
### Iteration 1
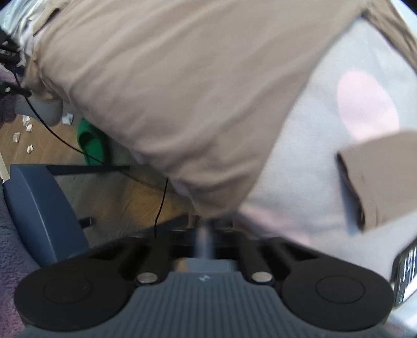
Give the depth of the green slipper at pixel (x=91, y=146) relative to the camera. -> Approximately 688 millimetres

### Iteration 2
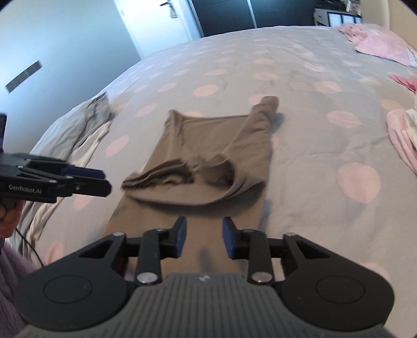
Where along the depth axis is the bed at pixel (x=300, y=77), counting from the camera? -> Approximately 426 millimetres
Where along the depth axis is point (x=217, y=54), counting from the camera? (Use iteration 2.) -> Approximately 763 millimetres
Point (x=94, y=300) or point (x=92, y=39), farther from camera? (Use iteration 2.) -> Point (x=92, y=39)
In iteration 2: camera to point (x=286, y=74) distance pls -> Approximately 459 millimetres
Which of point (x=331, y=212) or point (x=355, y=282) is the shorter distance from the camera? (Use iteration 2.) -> Point (x=355, y=282)
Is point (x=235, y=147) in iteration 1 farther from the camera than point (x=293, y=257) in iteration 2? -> Yes
